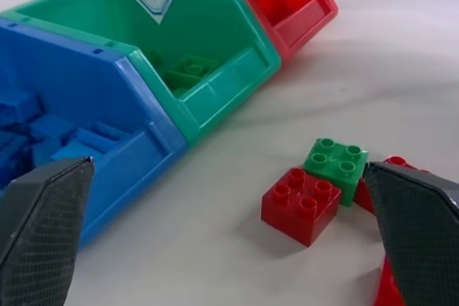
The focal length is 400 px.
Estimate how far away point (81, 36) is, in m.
0.246
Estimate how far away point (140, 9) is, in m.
0.347
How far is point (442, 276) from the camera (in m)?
0.072
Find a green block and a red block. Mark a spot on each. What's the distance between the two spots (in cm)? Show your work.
Green block: pixel (332, 161), depth ≈ 23.5 cm
Red block: pixel (300, 205), depth ≈ 20.8 cm
Offset in the image plane ≈ 3.3 cm
Depth offset = 23.5 - 20.8 = 2.7 cm
Straight-line distance = sqrt(offset in the image plane^2 + depth offset^2) = sqrt(3.3^2 + 2.7^2) = 4.3 cm
